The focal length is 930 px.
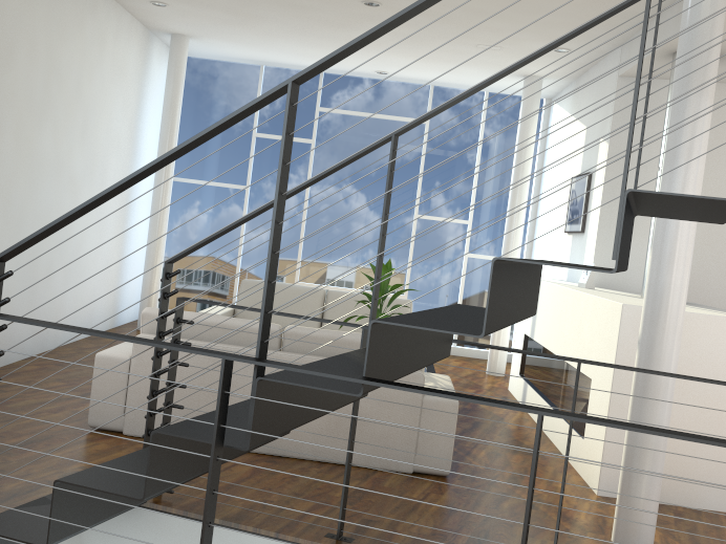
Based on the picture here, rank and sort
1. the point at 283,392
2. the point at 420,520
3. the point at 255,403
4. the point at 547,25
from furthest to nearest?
1. the point at 547,25
2. the point at 420,520
3. the point at 283,392
4. the point at 255,403

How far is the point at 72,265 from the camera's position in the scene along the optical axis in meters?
6.26

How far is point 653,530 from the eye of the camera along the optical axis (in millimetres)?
3385

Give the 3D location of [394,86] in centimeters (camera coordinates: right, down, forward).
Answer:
(29, -169, 844)

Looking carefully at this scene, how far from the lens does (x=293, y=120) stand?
2.09m

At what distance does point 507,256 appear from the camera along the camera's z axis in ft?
24.4

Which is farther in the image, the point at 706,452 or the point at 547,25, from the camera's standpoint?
the point at 547,25

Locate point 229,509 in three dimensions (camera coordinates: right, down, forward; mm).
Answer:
(-464, 826, 3229)

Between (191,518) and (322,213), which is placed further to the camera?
(322,213)

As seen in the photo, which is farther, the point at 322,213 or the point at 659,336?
the point at 322,213

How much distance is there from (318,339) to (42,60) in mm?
2532

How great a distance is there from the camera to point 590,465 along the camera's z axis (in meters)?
4.25

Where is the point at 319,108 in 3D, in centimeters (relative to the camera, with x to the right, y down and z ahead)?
(-40, -149, 842)

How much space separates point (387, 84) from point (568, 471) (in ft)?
15.9

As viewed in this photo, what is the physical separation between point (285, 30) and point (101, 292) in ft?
7.87

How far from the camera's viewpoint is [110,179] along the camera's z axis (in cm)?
687

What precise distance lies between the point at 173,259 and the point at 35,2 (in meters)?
2.70

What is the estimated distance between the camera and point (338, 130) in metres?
8.46

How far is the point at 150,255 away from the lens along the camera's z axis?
7477 mm

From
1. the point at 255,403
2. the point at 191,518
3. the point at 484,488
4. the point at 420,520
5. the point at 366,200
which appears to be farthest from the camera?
the point at 366,200

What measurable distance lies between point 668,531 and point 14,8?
13.2 feet

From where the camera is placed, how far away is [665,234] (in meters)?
3.34

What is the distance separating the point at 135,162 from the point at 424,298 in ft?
9.31
